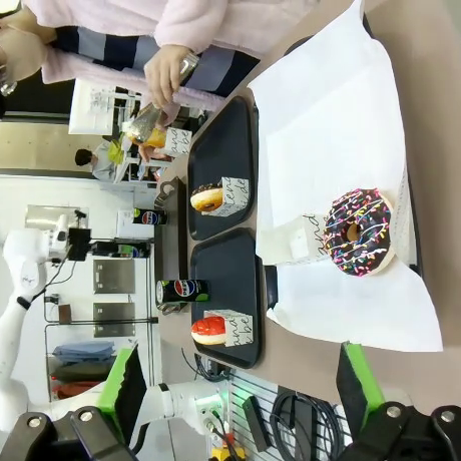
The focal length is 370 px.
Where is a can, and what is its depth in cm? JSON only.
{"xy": [178, 291], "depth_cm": 73.2}
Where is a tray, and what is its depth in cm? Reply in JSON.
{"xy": [224, 261], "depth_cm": 70.2}
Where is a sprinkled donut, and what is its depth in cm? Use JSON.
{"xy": [356, 231], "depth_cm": 35.2}
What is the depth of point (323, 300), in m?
0.438
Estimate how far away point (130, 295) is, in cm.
371.1
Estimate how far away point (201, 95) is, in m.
0.803
